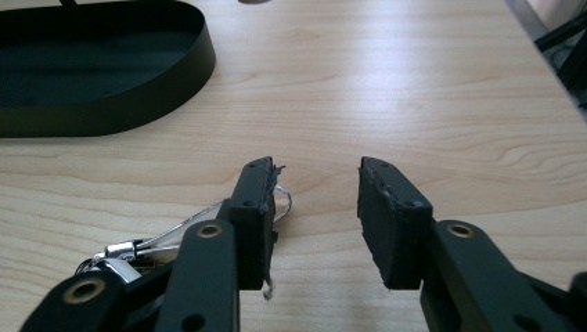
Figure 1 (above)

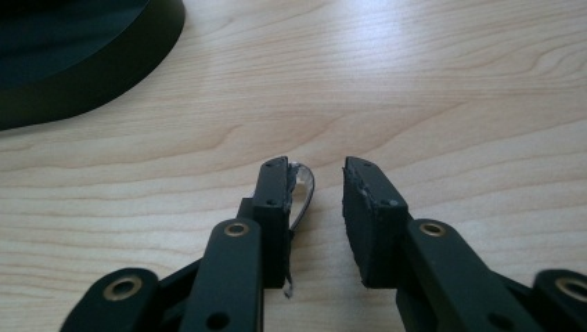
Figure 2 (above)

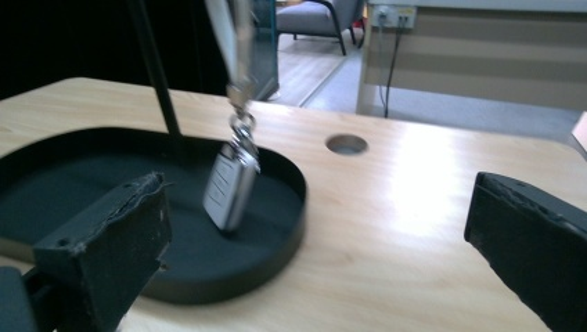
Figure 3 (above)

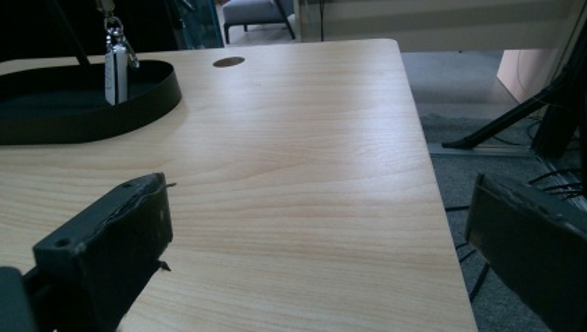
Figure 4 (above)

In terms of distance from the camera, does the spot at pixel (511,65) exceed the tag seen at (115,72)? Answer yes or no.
Yes.
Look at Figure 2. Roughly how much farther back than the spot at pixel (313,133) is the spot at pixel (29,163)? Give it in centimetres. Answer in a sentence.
The spot at pixel (29,163) is farther from the camera than the spot at pixel (313,133) by 2.9 cm.
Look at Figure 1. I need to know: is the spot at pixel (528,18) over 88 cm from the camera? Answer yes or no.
Yes.
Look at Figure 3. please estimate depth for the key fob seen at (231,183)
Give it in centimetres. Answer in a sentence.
Seen from the camera, the key fob seen at (231,183) lies at a depth of 21.5 cm.
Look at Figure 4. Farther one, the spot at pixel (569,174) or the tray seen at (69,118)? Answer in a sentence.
Of the two, the spot at pixel (569,174) and the tray seen at (69,118), the farther is the spot at pixel (569,174).
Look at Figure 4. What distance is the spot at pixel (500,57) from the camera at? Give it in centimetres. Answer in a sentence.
Seen from the camera, the spot at pixel (500,57) lies at a depth of 220.4 cm.
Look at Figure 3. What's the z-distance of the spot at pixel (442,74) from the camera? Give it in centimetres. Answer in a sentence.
The spot at pixel (442,74) has a depth from the camera of 130.2 cm.
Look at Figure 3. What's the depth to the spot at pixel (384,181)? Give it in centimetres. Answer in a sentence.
The spot at pixel (384,181) lies at roughly 29.7 cm from the camera.
